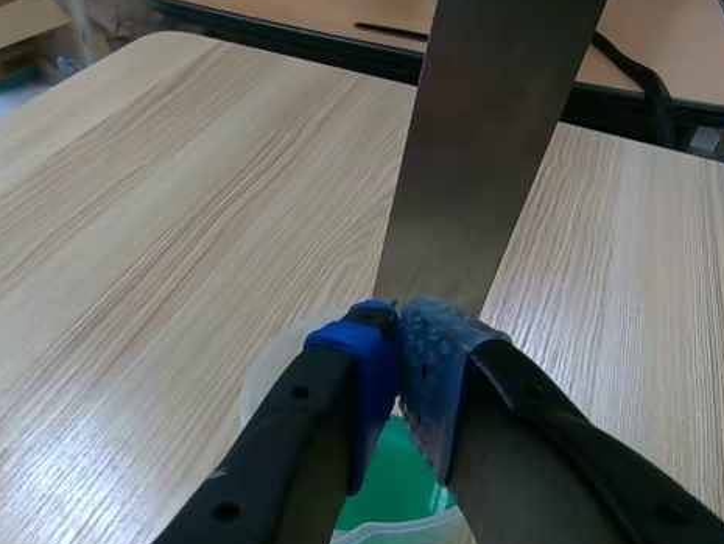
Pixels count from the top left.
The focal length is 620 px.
How much distance separates the camera from pixel (319, 307) in cm? A rough figure will do. -> 36 cm, roughly.
How much distance separates the camera from pixel (139, 127) in cm? A rough figure will do. -> 49 cm, roughly.
How much distance separates the camera from pixel (372, 334) in cm? A rough figure will do. -> 11 cm, roughly.
How much distance separates the camera from pixel (446, 64) in cm? A rough figure will do. -> 17 cm, roughly.
How much distance separates the camera from pixel (601, 309) in cm? A rough figure will do. -> 38 cm, roughly.
How much distance separates the camera from pixel (587, 505) in cm? A rough figure will do. -> 7 cm, roughly.
Tell me the distance from the viewpoint to pixel (33, 409). [cm] A rough figure will do. -> It's 29 cm away.
